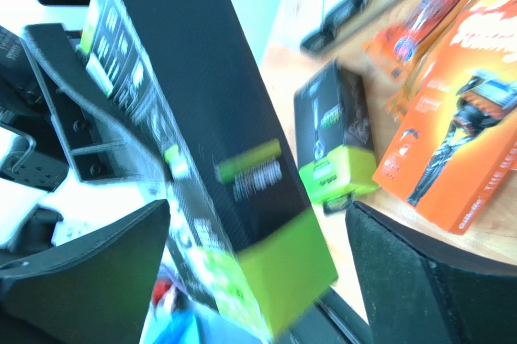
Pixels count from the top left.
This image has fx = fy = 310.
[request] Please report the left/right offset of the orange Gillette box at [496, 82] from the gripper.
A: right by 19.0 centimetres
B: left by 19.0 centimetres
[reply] A
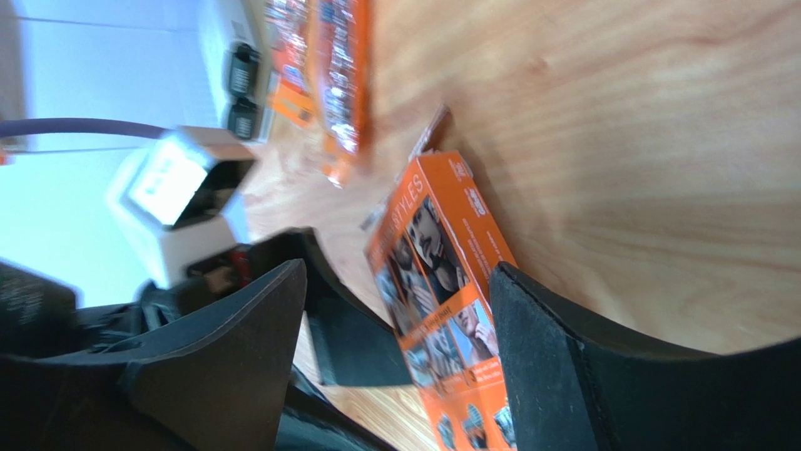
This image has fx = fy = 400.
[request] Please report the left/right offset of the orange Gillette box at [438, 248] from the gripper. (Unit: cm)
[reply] right by 1.9 centimetres
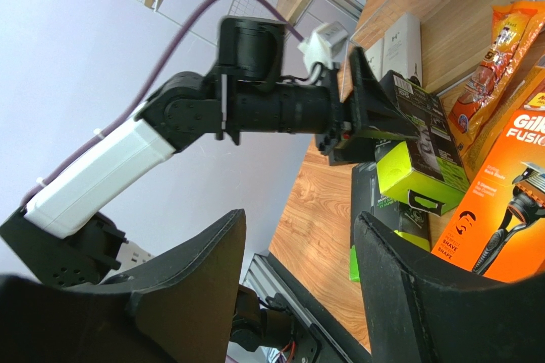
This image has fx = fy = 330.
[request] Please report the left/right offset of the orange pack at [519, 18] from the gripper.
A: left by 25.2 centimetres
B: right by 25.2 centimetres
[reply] B
